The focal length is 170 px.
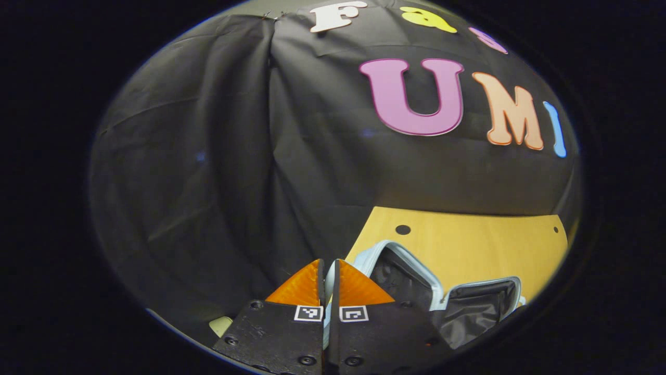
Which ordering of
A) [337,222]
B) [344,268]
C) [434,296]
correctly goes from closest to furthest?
[344,268], [434,296], [337,222]

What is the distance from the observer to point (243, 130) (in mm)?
496

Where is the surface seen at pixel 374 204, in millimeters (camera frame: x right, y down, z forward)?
(171, 61, 663)

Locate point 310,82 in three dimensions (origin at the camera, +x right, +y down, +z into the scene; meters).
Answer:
(-0.079, -0.452, 0.482)

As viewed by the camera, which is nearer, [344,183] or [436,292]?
[436,292]

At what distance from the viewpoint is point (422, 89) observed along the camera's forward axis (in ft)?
1.181

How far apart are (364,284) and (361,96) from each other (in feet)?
1.832

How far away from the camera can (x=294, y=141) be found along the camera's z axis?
24.58 inches

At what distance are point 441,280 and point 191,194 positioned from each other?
747 mm

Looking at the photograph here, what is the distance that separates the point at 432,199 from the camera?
542 mm

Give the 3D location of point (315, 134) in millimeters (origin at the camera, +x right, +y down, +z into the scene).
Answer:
(-65, -244, 596)

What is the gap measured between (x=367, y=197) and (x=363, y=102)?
0.404 metres

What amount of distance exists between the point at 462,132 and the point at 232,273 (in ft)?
3.265

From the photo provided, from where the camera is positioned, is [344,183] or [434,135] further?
[344,183]

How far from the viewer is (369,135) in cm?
52.0

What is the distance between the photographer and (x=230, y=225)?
0.502 meters

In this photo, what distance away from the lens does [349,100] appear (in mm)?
478

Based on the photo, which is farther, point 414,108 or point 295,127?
point 295,127

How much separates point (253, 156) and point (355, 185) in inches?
16.32

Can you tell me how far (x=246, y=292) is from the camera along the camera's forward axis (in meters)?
0.541

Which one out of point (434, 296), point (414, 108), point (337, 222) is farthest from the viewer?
point (337, 222)

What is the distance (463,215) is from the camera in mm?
495

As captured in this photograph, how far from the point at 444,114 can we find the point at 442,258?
1.585 feet
